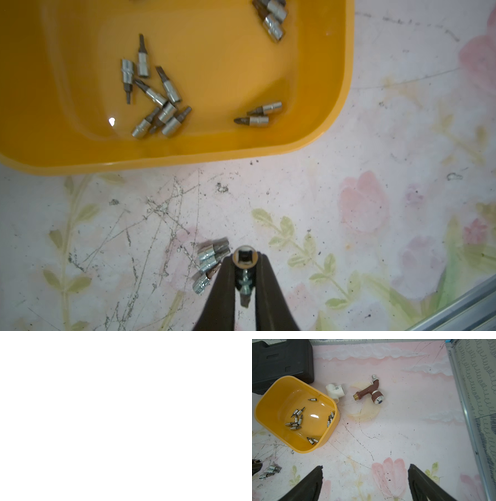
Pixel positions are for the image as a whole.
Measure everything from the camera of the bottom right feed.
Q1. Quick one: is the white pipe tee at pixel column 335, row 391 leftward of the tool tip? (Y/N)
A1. Y.

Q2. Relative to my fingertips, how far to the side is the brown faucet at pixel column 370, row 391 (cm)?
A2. 1.7 right

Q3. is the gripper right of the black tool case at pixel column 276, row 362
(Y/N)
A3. Y.

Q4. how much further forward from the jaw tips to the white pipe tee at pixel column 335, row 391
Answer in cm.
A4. 25.2

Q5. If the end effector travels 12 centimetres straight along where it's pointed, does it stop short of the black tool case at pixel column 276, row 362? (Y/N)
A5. Y.

